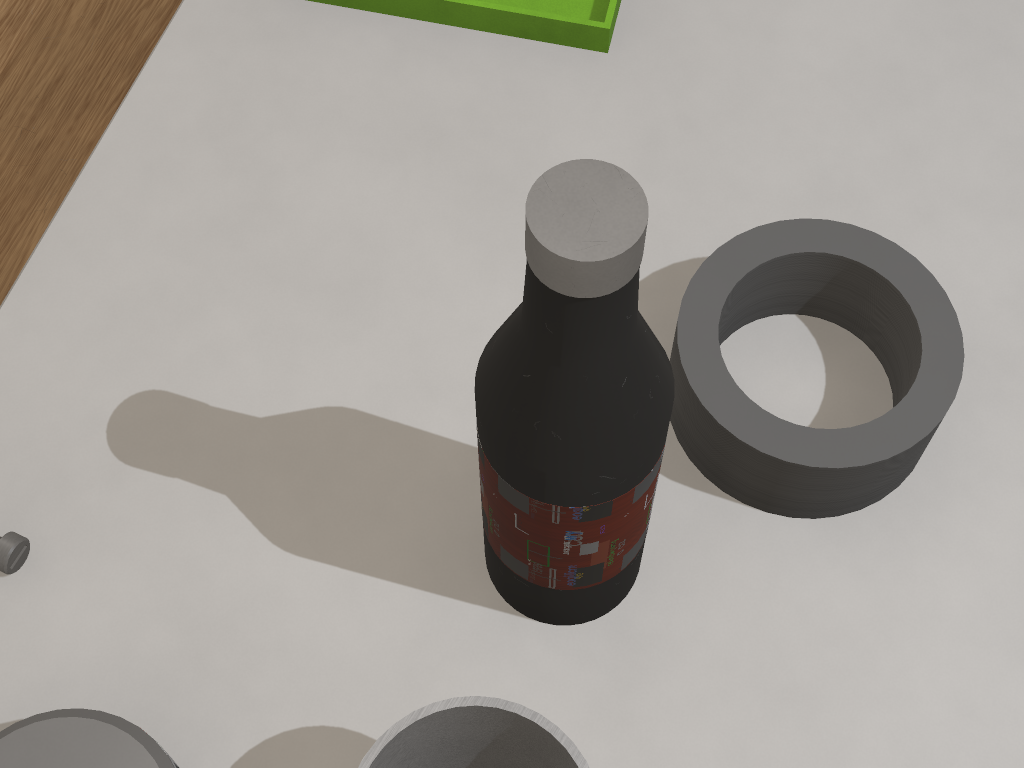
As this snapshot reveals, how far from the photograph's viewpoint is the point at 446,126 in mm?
653

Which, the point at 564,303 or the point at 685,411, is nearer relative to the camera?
the point at 564,303

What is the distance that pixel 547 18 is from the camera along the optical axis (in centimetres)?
66.1

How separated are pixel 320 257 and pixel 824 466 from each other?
232 millimetres

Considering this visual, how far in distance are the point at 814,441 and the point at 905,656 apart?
8.9cm

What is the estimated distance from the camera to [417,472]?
0.576 meters

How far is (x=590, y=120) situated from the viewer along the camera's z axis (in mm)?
655

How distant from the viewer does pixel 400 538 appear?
1.848ft

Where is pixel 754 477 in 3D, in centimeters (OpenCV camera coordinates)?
(9.1, 3.5, 54.6)

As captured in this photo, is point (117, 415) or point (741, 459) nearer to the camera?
point (741, 459)

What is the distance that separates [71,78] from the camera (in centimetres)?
142.7

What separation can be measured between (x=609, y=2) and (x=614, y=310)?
347 mm

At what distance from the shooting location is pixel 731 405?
21.06 inches

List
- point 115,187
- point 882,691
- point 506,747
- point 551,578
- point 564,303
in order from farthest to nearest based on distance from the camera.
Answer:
point 115,187 → point 882,691 → point 551,578 → point 506,747 → point 564,303

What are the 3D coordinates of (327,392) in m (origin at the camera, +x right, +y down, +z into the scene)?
(-0.075, 0.003, 0.592)

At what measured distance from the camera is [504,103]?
65.9 cm

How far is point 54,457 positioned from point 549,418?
0.257m

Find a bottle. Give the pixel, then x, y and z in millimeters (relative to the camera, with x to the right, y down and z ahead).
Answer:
(573, 404), at (17, 6, 405)
